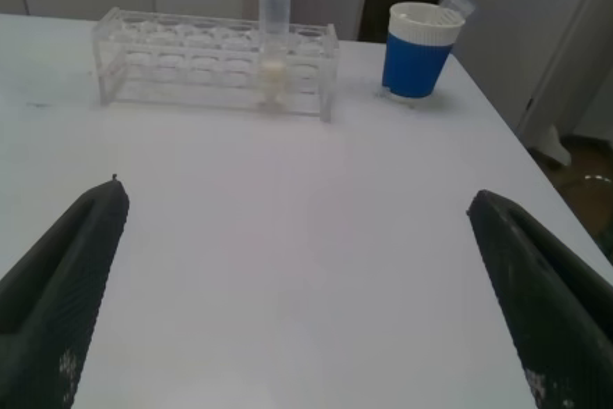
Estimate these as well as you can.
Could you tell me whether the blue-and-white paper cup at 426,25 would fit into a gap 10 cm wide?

yes

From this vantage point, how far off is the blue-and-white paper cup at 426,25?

approx. 44.8 cm

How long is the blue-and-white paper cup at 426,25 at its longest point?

approx. 10.1 cm

